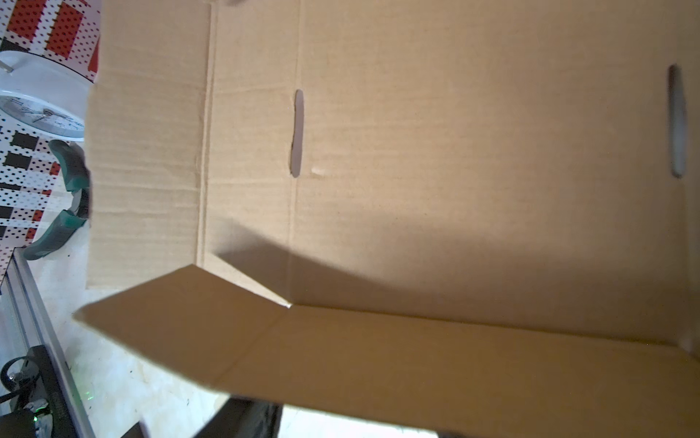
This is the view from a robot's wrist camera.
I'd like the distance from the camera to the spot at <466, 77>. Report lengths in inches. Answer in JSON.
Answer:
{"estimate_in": 4.1}
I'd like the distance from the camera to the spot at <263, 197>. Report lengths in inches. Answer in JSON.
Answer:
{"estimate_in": 5.2}
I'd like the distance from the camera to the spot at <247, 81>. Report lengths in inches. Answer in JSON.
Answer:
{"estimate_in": 5.4}
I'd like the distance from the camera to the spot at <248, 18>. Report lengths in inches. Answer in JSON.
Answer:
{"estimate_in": 5.5}
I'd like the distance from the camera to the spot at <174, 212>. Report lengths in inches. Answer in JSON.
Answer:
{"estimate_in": 5.7}
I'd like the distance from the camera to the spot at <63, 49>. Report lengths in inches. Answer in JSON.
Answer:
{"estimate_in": 14.5}
